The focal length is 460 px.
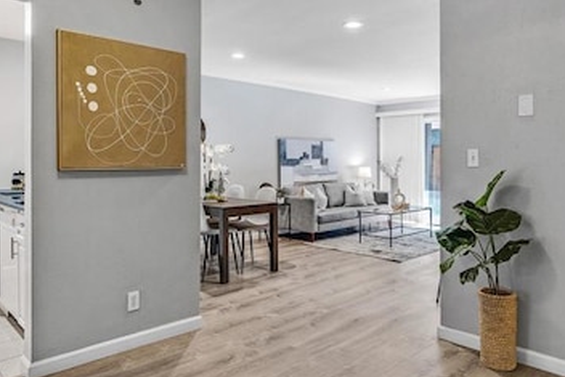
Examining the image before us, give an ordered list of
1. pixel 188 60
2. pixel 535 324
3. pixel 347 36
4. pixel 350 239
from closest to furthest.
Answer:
pixel 535 324 < pixel 188 60 < pixel 347 36 < pixel 350 239

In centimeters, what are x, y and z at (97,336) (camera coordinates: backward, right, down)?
(-294, -112, 89)

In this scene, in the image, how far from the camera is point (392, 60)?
560 cm

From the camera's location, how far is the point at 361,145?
9385 millimetres

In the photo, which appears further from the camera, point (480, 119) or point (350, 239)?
point (350, 239)

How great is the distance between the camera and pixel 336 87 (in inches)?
309

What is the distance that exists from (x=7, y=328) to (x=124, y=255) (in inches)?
48.4

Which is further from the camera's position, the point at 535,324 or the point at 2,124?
the point at 2,124

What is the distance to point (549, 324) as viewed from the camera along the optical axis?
8.62 ft

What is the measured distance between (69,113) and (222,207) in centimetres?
215

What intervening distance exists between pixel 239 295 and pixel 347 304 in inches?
37.9

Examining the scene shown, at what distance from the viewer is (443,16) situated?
303 cm

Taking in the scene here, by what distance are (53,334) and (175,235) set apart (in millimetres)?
910

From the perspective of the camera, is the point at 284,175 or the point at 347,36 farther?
the point at 284,175

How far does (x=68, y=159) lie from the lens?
106 inches

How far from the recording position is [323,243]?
22.2ft

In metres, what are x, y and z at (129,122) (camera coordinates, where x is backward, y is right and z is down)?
(-2.92, -0.95, -0.42)

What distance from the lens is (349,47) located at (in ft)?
16.5

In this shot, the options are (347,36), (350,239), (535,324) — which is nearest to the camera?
(535,324)

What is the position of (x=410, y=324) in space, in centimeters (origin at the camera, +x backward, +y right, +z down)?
(-343, 95, 100)

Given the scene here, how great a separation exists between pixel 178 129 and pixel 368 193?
543 centimetres

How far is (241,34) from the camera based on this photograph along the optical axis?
458 cm

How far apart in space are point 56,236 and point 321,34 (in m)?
3.06
